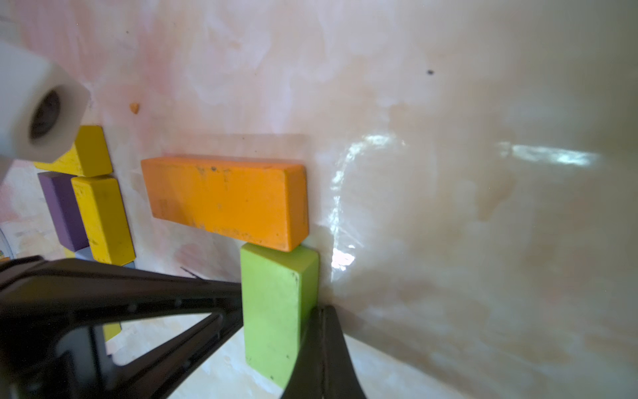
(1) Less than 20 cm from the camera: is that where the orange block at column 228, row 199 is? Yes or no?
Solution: yes
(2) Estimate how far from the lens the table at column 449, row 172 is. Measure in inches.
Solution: Around 2.6 in.
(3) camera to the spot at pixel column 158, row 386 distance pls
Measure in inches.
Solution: It's 3.2 in away.
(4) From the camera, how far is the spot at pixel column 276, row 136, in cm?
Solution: It's about 8.9 cm away.
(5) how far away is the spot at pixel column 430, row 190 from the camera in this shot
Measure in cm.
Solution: About 6.9 cm from the camera.
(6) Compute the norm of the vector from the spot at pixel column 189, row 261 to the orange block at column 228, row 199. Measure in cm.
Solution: About 7.6 cm, straight-line.
